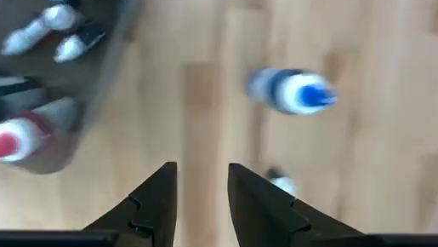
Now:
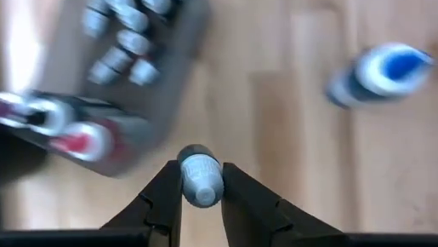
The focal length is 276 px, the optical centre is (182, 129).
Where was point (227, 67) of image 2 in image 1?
[160, 53]
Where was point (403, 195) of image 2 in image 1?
[291, 175]
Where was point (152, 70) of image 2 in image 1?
[81, 46]
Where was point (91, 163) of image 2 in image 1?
[15, 162]
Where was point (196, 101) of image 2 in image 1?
[126, 85]
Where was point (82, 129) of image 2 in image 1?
[1, 126]
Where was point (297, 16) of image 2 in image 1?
[230, 11]
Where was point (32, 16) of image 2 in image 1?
out of view
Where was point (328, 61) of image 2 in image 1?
[252, 60]
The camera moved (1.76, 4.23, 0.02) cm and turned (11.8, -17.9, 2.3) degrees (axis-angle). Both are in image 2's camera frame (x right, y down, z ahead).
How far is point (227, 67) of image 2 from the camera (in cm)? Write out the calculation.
In image 1: (160, 53)
Lens distortion: small
Without the rotation = (160, 53) rotated by (-11.8, 17.9, -2.3) degrees = (245, 110)
Disparity in y = 110 - 67 = 43 px
Pixels from centre = 110 - 129 = -19 px
Depth = (focal length × move down - pixels from centre × move ahead) / disparity = (276 × 4.23 - (-19) × 0.02) / 43 = (1167.48 - (-0.38)) / 43 = 1167.86 / 43 = 27.2 cm
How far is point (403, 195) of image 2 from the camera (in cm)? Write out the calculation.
In image 1: (291, 175)
Lens distortion: small
Without the rotation = (291, 175) rotated by (-11.8, 17.9, -2.3) degrees = (426, 246)
Disparity in y = 246 - 195 = 51 px
Pixels from centre = 246 - 129 = 117 px
Depth = (focal length × move down - pixels from centre × move ahead) / disparity = (276 × 4.23 - 117 × 0.02) / 51 = (1167.48 - 2.34) / 51 = 1165.14 / 51 = 22.8 cm
